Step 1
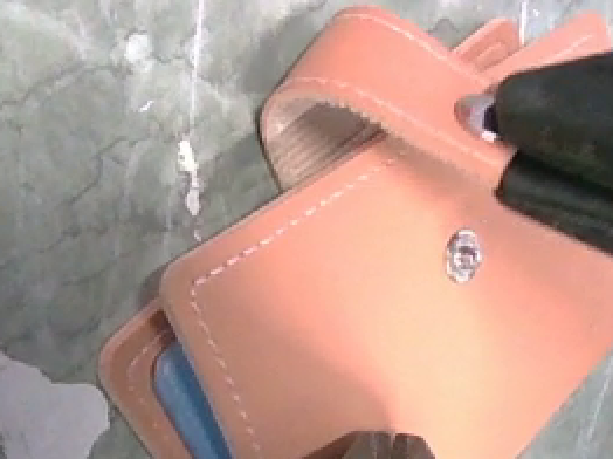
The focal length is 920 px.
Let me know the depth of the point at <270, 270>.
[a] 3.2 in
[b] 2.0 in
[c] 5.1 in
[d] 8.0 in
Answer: c
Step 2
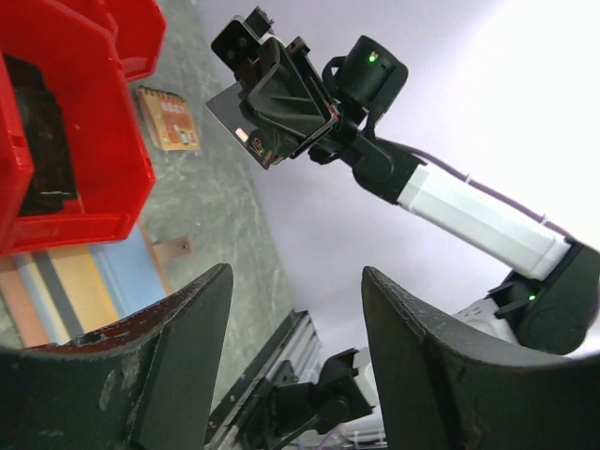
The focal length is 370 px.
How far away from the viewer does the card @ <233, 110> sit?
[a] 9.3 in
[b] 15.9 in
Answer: a
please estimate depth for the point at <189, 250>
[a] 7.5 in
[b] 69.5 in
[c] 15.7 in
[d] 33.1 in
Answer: c
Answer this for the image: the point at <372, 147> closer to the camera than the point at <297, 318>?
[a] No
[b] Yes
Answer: b
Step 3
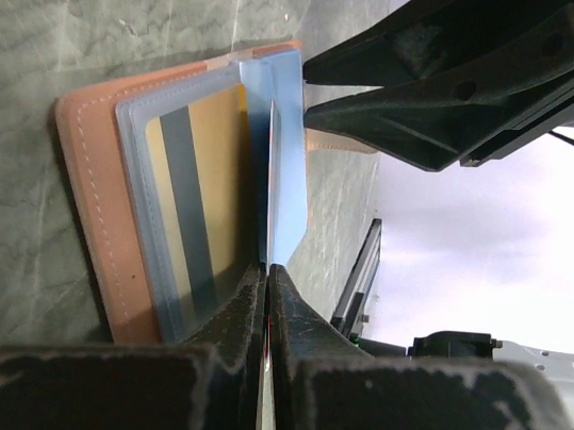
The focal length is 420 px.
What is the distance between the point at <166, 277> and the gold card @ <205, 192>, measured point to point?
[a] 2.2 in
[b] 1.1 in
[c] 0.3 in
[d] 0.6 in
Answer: b
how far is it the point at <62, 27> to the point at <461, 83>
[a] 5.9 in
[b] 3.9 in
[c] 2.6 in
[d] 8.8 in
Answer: a
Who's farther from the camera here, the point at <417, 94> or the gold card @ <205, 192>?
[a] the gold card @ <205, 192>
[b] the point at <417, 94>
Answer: b
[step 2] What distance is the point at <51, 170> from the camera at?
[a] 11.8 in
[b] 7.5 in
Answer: a
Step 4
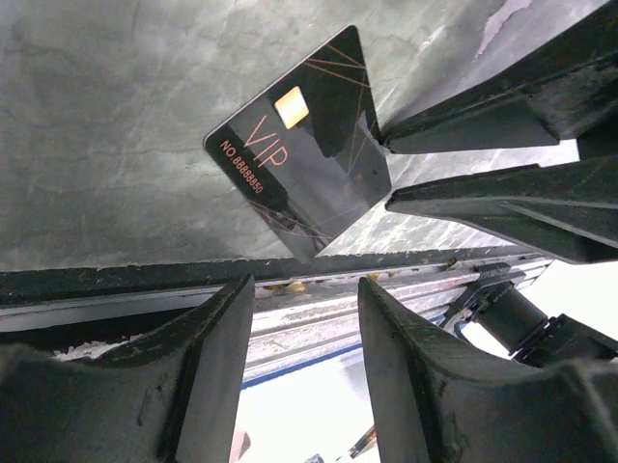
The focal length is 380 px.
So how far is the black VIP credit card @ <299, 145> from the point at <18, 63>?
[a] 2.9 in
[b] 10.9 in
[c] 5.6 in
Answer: a
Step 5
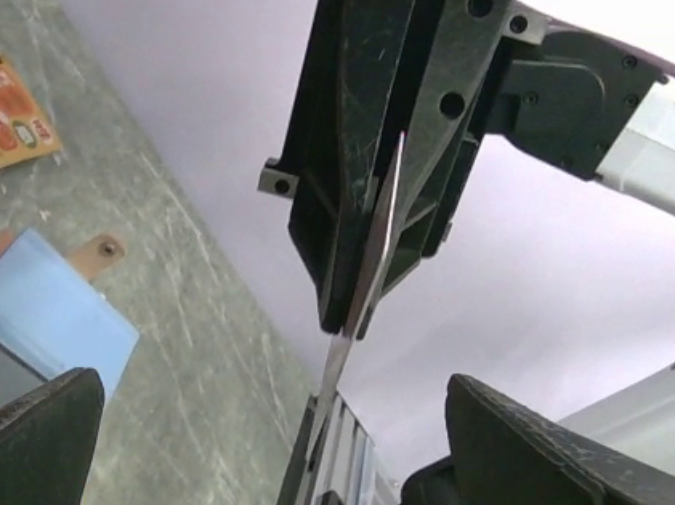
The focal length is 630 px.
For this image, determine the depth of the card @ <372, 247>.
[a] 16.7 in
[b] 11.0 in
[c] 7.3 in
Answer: c
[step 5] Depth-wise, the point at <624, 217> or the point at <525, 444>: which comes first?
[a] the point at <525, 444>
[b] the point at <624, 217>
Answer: a
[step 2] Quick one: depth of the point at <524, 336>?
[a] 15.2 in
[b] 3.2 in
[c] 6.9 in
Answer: a
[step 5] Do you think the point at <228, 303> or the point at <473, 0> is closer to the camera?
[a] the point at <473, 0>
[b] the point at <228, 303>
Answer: a
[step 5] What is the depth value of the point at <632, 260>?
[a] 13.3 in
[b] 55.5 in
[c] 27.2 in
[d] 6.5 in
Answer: c
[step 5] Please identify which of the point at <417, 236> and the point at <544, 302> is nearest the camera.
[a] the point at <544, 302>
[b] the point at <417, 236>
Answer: b
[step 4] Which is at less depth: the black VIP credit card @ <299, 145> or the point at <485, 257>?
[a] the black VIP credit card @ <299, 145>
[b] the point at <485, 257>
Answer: a
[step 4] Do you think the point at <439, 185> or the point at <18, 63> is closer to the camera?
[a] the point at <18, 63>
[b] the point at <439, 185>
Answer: a
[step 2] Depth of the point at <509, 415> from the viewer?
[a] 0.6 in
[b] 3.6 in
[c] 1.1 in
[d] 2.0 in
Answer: d
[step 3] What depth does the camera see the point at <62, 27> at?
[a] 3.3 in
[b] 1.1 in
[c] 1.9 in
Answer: a
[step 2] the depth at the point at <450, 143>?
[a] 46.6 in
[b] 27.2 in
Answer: b
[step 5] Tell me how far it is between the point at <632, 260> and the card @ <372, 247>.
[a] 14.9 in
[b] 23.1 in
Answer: b
